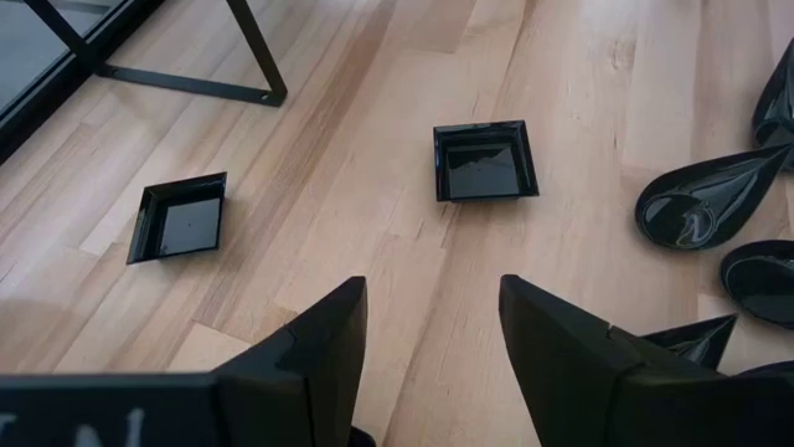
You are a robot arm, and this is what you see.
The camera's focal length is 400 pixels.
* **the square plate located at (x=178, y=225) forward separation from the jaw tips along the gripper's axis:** 0.17 meters.
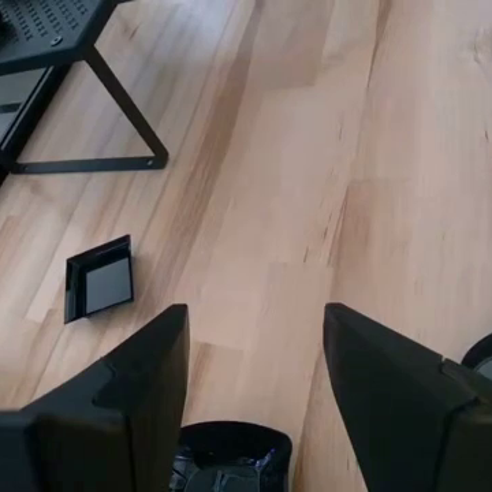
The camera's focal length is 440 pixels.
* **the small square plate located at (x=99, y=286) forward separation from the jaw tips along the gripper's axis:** 0.23 meters.
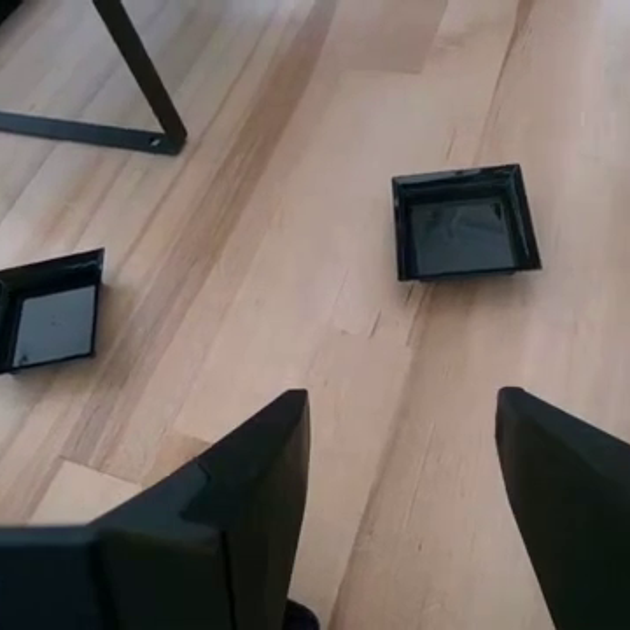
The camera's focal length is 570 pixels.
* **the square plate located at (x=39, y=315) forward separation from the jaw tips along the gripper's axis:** 0.17 meters.
